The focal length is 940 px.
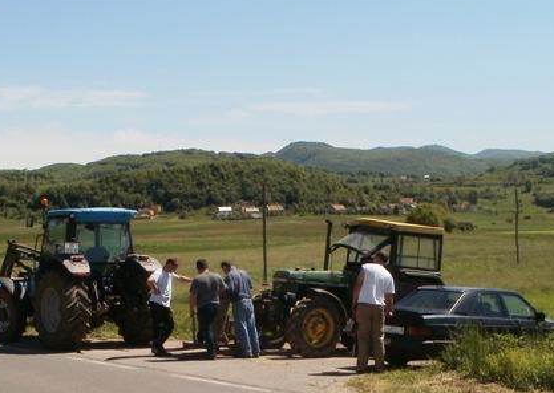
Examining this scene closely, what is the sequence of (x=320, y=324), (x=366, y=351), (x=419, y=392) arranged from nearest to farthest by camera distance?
(x=419, y=392)
(x=366, y=351)
(x=320, y=324)

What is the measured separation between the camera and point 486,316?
14.7 m

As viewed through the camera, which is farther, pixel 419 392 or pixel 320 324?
pixel 320 324

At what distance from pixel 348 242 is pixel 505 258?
51.5 m

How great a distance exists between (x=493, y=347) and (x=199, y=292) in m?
5.39

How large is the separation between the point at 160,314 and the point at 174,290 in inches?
947

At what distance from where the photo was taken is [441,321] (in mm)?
14140

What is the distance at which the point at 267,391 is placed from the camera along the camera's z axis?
12059mm

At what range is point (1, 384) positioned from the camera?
12672mm

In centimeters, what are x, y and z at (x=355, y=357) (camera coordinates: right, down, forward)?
(135, 278, 1623)

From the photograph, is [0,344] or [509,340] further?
[0,344]

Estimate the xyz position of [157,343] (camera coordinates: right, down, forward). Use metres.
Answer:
(-2.07, 2.54, 16.17)

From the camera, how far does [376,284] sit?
542 inches

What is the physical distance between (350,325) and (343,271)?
4.76 ft

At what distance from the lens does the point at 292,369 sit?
14.3 m

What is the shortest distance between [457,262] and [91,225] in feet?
161

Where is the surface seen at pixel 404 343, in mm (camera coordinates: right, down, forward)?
(1904, 2194, 14093)

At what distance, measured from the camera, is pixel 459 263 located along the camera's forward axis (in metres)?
63.1

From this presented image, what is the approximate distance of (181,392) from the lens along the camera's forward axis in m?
11.9

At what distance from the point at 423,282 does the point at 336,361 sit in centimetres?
267

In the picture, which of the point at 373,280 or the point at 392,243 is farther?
the point at 392,243

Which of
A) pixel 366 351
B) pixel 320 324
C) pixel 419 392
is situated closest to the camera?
pixel 419 392

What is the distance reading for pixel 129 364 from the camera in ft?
49.4
